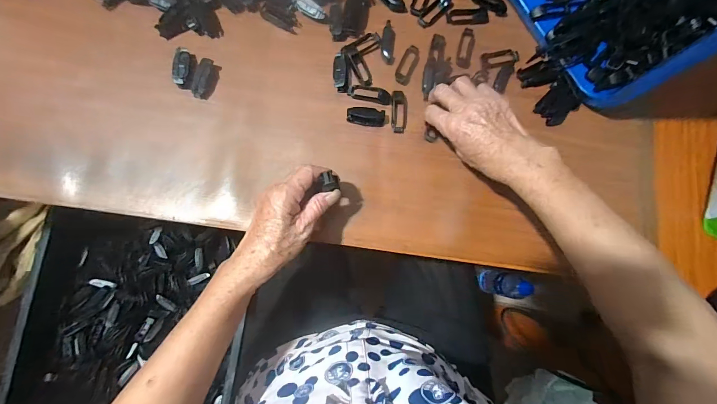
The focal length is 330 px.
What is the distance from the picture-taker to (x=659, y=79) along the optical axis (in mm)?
360

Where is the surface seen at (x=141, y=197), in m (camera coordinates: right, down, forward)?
(-0.262, -0.005, 0.400)

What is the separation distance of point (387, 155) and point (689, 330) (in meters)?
0.32

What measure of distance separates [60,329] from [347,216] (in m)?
0.72

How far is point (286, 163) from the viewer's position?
1.348 ft

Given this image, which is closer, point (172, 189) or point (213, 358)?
point (213, 358)

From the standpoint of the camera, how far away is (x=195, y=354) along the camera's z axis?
298mm

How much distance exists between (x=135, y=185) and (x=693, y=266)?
720 mm

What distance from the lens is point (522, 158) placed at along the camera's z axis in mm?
326

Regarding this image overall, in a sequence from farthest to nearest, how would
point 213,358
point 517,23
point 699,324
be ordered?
point 517,23
point 213,358
point 699,324

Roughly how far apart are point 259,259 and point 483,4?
1.487 ft

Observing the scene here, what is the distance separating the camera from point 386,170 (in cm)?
42.5

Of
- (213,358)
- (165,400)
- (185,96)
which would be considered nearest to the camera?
(165,400)

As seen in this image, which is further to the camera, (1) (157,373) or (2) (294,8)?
(2) (294,8)

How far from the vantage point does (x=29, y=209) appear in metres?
0.79

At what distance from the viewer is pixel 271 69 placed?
44.3cm

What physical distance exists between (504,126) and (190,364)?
380 mm

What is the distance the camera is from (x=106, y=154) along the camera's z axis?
15.81 inches

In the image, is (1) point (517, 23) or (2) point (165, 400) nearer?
(2) point (165, 400)

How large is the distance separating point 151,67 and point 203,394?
394mm

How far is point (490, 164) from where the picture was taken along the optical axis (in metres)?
0.34

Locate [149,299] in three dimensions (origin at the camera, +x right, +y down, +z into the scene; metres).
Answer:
(-0.455, 0.212, 0.719)

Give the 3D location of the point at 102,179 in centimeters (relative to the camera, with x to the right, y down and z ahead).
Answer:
(-30.7, -2.7, 39.7)
